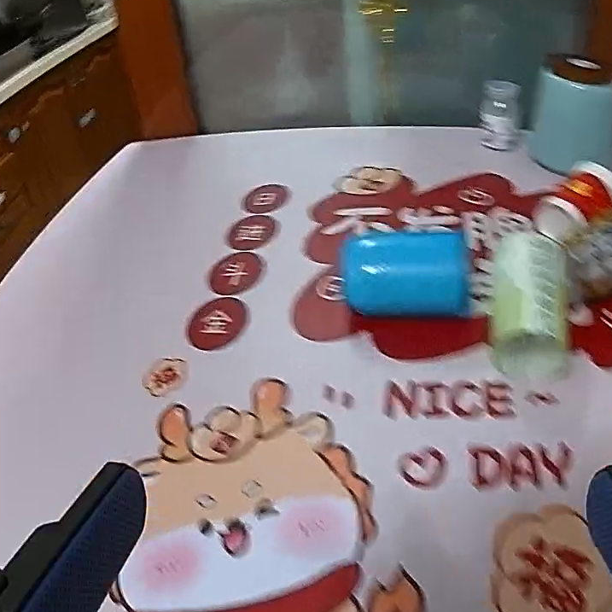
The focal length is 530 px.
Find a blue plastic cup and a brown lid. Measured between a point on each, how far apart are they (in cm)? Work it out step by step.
Blue plastic cup: pixel (393, 271), depth ≈ 40.8 cm
Brown lid: pixel (568, 67), depth ≈ 53.2 cm
Gap in the image plane ≈ 34.1 cm
Depth gap = 53.2 − 40.8 = 12.4 cm
Straight-line distance = √(gap in the image plane² + depth gap²) = √(34.1² + 12.4²) = 36.3 cm
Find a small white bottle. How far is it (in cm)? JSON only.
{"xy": [502, 94], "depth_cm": 60.3}
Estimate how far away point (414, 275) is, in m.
0.406
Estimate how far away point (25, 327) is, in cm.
45.9
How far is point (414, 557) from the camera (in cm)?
29.1
